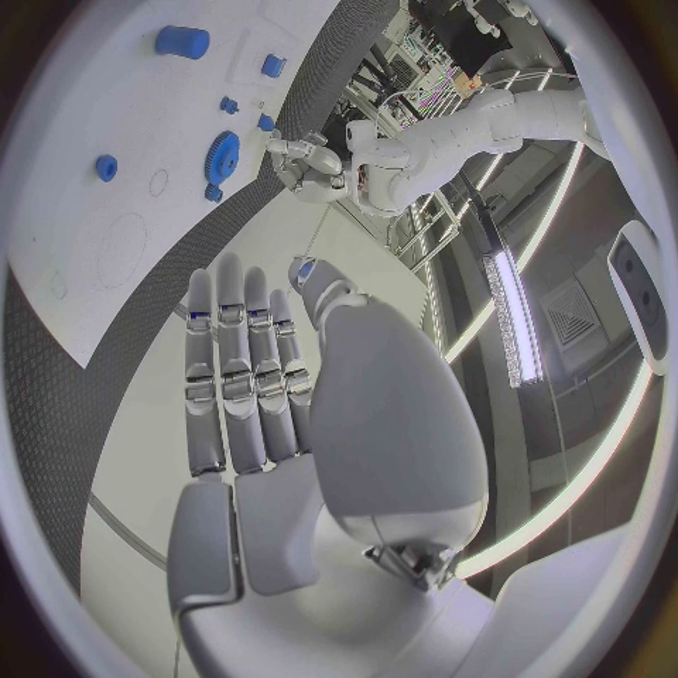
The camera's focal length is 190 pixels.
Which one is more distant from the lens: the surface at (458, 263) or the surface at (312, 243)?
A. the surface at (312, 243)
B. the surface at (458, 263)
B
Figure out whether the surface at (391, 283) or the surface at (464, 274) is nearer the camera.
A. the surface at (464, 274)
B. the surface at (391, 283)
B
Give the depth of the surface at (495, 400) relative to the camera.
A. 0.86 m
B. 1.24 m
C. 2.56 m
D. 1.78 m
D
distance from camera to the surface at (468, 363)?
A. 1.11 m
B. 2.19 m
B
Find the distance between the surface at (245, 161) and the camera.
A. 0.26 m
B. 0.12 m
A
